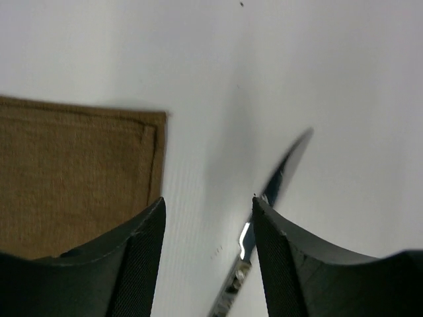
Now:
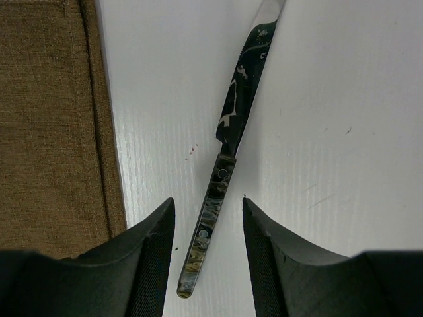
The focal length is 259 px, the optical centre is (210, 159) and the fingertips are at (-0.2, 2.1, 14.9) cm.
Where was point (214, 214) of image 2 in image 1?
[227, 307]
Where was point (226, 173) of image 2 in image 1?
[242, 274]
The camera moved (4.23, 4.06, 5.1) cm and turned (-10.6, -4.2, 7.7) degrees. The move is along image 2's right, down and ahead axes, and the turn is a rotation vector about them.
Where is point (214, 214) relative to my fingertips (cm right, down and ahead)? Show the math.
Match in image 1: (227, 307)
Lens distortion: small
With the camera's turn undone = (227, 307) rotated by (10.6, 4.2, -7.7) degrees = (259, 246)
Parallax in x = 259 - 214 = 45 px
Pixels from centre = 259 - 210 = 49 px
Depth = (focal length × move right - pixels from centre × move ahead) / parallax = (259 × 4.23 - 49 × 5.1) / 45 = (1095.57 - 249.9) / 45 = 845.67 / 45 = 18.8 cm
Right of the camera = (x - centre x) × depth / focal length = (214 - 210) × 18.8 / 259 = 0.3 cm
Down from the camera = (y - centre y) × depth / focal length = (214 - 159) × 18.8 / 259 = 4.0 cm
Offset = (right, down, depth) - fingertips = (0.3, 4.0, 18.8) - (-0.2, 2.1, 14.9) = (0.5, 1.9, 3.9) cm
Between the fingers? no
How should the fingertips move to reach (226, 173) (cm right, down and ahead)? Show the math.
Match in image 1: (242, 274)
Lens distortion: small
With the camera's turn undone = (242, 274) rotated by (10.6, 4.2, -7.7) degrees = (270, 215)
Parallax in x = 270 - 226 = 44 px
Pixels from centre = 270 - 210 = 60 px
Depth = (focal length × move right - pixels from centre × move ahead) / parallax = (259 × 4.23 - 60 × 5.1) / 44 = (1095.57 - 306) / 44 = 789.57 / 44 = 17.9 cm
Right of the camera = (x - centre x) × depth / focal length = (226 - 210) × 17.9 / 259 = 1.1 cm
Down from the camera = (y - centre y) × depth / focal length = (173 - 159) × 17.9 / 259 = 1.0 cm
Offset = (right, down, depth) - fingertips = (1.1, 1.0, 17.9) - (-0.2, 2.1, 14.9) = (1.3, -1.1, 3.0) cm
Between the fingers? no
